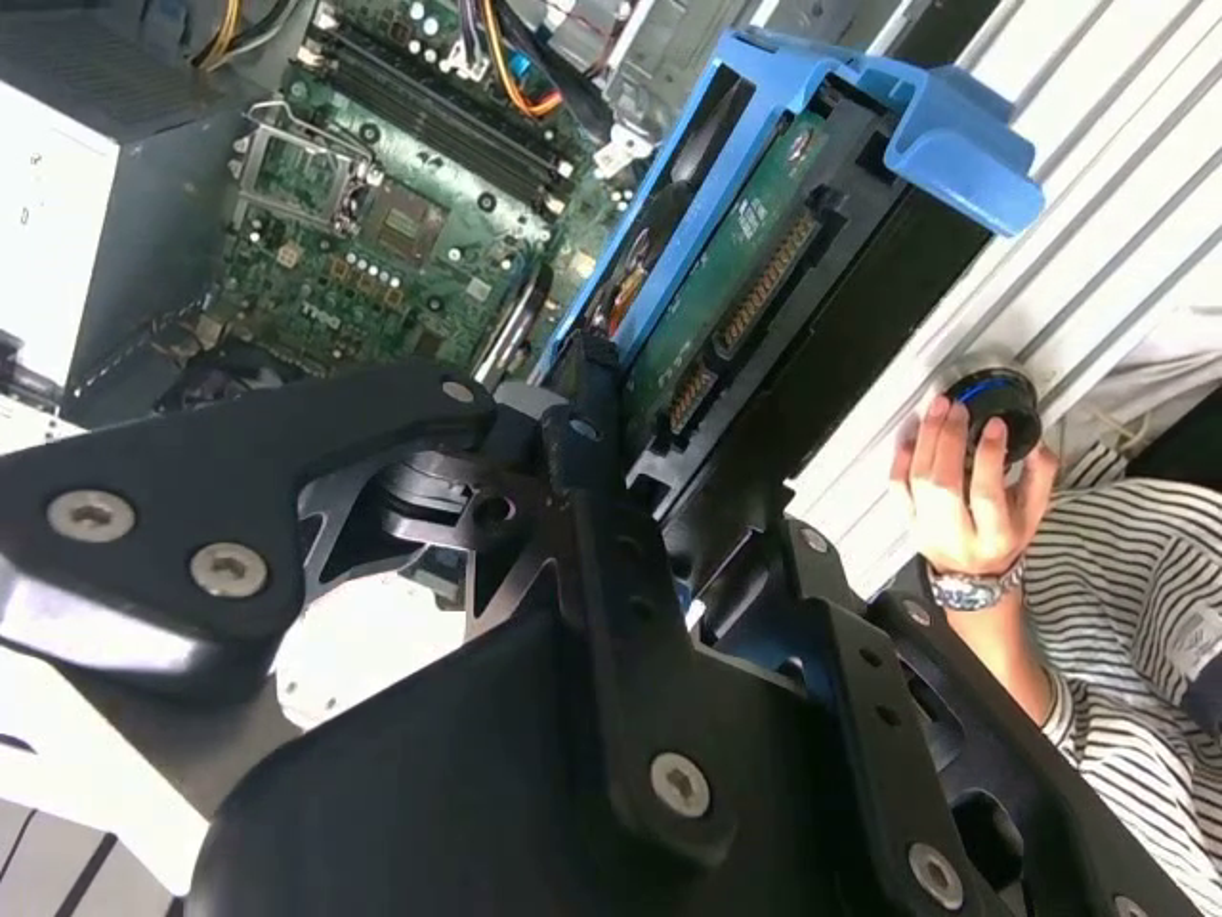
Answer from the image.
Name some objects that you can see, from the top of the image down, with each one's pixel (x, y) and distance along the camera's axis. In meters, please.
1. blue drive bay bracket: [953, 140]; 0.097 m
2. metal power supply box: [115, 153]; 0.304 m
3. green circuit motherboard: [432, 256]; 0.467 m
4. wristwatch: [951, 591]; 0.579 m

